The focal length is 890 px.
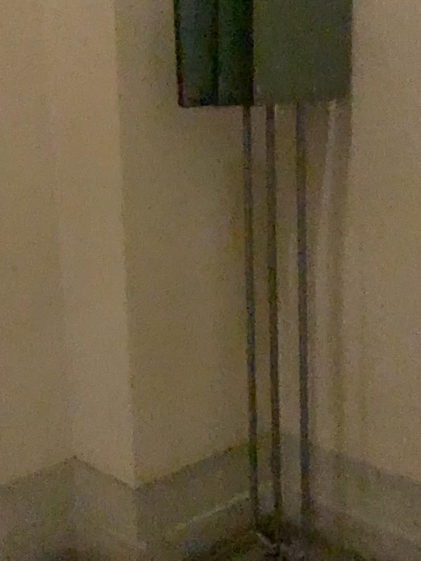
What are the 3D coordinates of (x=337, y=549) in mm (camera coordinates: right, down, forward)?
(393, 836, 2810)

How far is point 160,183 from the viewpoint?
8.14ft

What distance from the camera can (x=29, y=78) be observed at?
2.43 metres

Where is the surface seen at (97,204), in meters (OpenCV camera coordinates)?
(-0.32, -0.21, 2.47)

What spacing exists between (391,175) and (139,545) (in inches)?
50.8

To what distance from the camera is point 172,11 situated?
230cm

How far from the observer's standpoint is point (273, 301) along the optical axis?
2792 millimetres

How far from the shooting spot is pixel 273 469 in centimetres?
296

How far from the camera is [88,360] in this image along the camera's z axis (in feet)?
8.58

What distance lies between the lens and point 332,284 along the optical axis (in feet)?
8.77

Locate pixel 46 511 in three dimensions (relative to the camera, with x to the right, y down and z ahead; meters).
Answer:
(-0.49, 0.69, 2.67)

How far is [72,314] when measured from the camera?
102 inches

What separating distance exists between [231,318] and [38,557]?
925 mm

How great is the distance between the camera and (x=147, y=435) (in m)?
2.60
